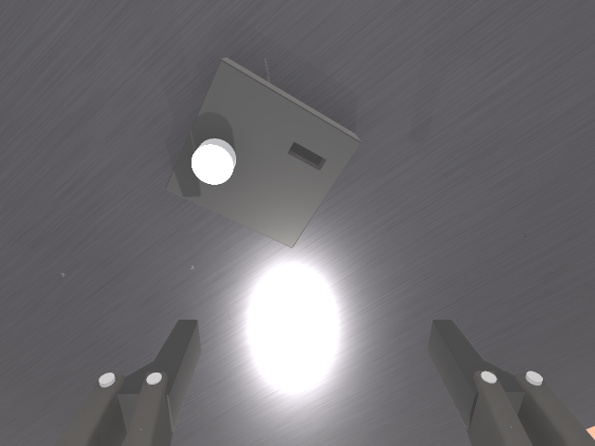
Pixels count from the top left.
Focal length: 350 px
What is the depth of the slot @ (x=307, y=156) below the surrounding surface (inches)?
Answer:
0.3 inches
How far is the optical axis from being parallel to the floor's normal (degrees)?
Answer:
28°
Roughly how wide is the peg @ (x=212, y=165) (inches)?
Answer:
0.7 inches
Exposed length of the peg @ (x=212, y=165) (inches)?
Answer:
0.4 inches
